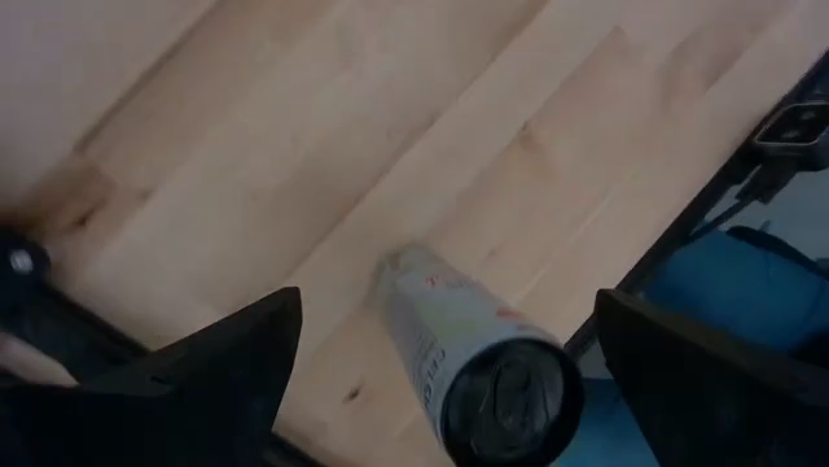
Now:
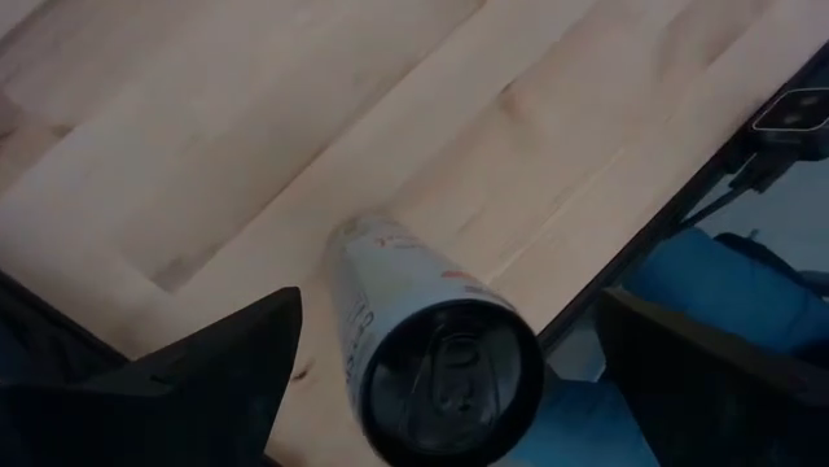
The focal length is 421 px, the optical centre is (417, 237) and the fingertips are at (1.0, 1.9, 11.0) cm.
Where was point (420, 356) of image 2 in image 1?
[485, 384]
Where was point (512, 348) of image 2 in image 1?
[556, 374]
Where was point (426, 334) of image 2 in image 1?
[489, 367]
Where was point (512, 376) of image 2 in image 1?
[557, 397]
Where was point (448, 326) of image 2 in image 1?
[505, 359]
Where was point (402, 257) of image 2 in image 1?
[457, 298]
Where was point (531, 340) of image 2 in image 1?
[571, 367]
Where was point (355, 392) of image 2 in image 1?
[435, 416]
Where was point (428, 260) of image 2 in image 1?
[479, 299]
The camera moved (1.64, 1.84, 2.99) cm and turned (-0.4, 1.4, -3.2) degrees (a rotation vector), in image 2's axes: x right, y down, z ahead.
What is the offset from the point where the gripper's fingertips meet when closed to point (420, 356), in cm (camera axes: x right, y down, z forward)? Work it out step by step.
Match in image 1: (485, 384)
Lens distortion: small
Corrected for the turn = (485, 384) rotated by (0.4, -1.4, 3.2) degrees = (466, 383)
Shift in x = 466 - 420 = 46 px
Pixels from centre = 466 - 417 = 49 px
Depth = (focal length * move right - pixels from centre * move ahead) / shift = (421 * 1.64 - 49 * 2.99) / 46 = (690.44 - 146.51) / 46 = 543.93 / 46 = 11.8 cm
Right of the camera = (x - centre x) * depth / focal length = (420 - 417) * 11.8 / 421 = 0.1 cm
Down from the camera = (y - centre y) * depth / focal length = (356 - 237) * 11.8 / 421 = 3.3 cm
Offset = (right, down, depth) - fingertips = (0.1, 3.3, 11.8) - (1.0, 1.9, 11.0) = (-0.9, 1.4, 0.8) cm
Between the fingers? maybe
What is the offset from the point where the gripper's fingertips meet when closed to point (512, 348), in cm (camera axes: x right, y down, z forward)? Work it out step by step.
Match in image 1: (556, 374)
Lens distortion: small
Corrected for the turn = (556, 374) rotated by (0.4, -1.4, 3.2) degrees = (537, 377)
Shift in y = 377 - 348 = 29 px
Pixels from centre = 377 - 237 = 140 px
Depth = (focal length * move down - pixels from centre * move ahead) / shift = (421 * 1.84 - 140 * 2.99) / 29 = (774.64 - 418.6) / 29 = 356.04 / 29 = 12.3 cm
Right of the camera = (x - centre x) * depth / focal length = (512 - 417) * 12.3 / 421 = 2.8 cm
Down from the camera = (y - centre y) * depth / focal length = (348 - 237) * 12.3 / 421 = 3.2 cm
Offset = (right, down, depth) - fingertips = (2.8, 3.2, 12.3) - (1.0, 1.9, 11.0) = (1.8, 1.3, 1.3) cm
Between the fingers? maybe
